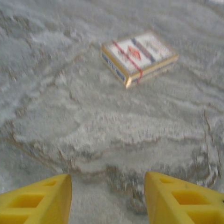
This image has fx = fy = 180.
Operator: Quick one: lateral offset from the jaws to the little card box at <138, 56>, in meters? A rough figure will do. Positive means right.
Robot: 0.04
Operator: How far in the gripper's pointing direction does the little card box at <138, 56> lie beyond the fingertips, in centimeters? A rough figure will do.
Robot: 16
